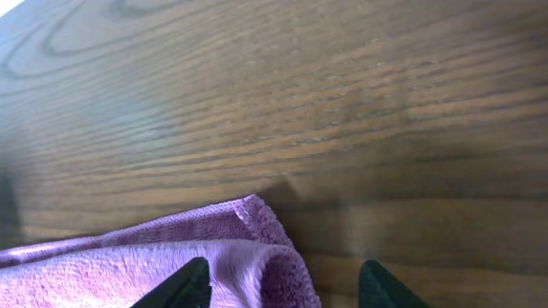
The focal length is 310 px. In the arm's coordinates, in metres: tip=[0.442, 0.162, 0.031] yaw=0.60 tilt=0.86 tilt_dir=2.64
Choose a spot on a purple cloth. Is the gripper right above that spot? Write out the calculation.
Purple cloth: pixel (61, 285)
Spot straight below the gripper: (305, 282)
Error right in the image ≈ -0.125 m
Error up in the image ≈ -0.004 m
Image right, in the arm's axes = (cos(yaw), sin(yaw)) = (cos(0.60), sin(0.60)) = (0.825, 0.565)
Image up, in the arm's axes = (-sin(yaw), cos(yaw)) = (-0.565, 0.825)
Move = error right × image right + error up × image up = -0.125 × (0.825, 0.565) + (-0.004) × (-0.565, 0.825) = (-0.101, -0.074) m
Goal = tip + move = (0.442, 0.162) + (-0.101, -0.074) = (0.341, 0.088) m
Length of the move = √((-0.101)² + (-0.074)²) = 0.125 m
Lined up (within 0.02 m)? 0.125 ≥ 0.02, so no
